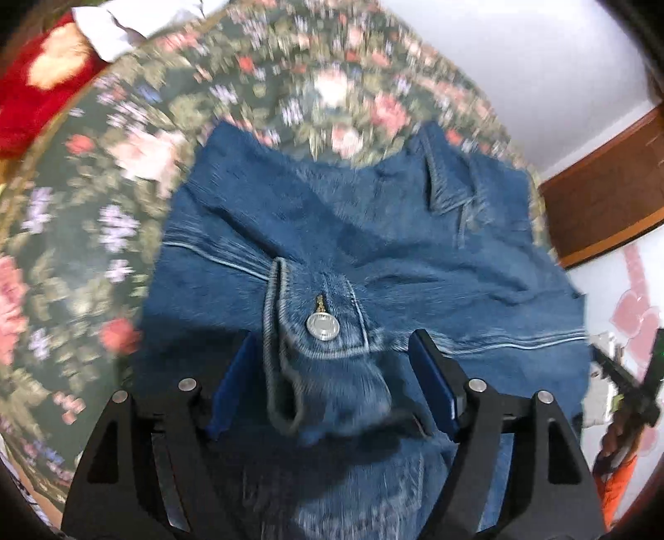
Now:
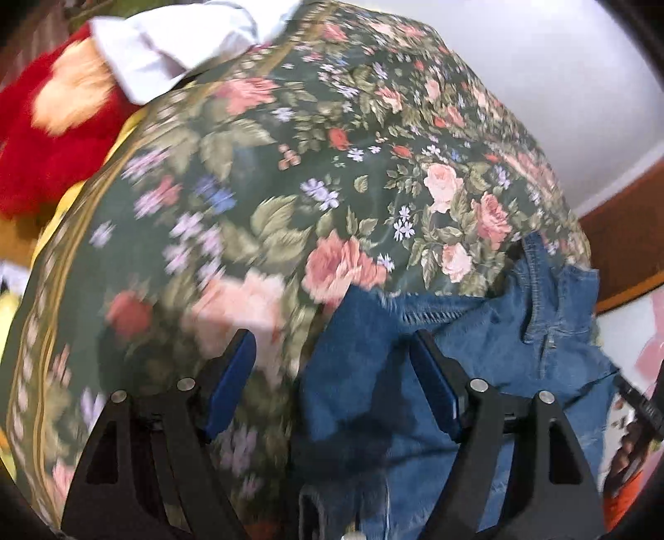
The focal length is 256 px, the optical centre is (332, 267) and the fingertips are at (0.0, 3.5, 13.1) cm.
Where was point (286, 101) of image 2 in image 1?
[207, 43]
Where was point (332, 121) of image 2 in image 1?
[241, 53]
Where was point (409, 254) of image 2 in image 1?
[297, 133]
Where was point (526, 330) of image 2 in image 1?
[431, 198]
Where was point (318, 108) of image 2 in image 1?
[231, 45]
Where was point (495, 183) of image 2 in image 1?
[393, 88]
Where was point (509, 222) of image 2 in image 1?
[409, 116]
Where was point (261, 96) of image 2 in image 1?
[193, 43]
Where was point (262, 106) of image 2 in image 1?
[189, 47]
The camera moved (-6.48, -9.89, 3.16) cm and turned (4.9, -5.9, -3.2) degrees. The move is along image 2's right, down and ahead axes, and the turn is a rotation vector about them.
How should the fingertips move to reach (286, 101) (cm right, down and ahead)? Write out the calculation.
In image 1: (207, 43)
Lens distortion: too large to triangulate
Estimated depth ≈ 16.1 cm
Right of the camera ≈ -3.5 cm
Down from the camera ≈ -12.6 cm
Offset = (right, down, depth) - fingertips = (-3.5, -12.6, 16.1) - (0.0, 3.5, 13.1) = (-3.5, -16.1, 3.0) cm
Between the fingers? no
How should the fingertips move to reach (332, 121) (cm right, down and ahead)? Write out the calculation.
In image 1: (241, 53)
Lens distortion: too large to triangulate
Estimated depth ≈ 18.6 cm
Right of the camera ≈ -0.1 cm
Down from the camera ≈ -12.0 cm
Offset = (right, down, depth) - fingertips = (-0.1, -12.0, 18.6) - (0.0, 3.5, 13.1) = (-0.1, -15.5, 5.5) cm
Between the fingers? no
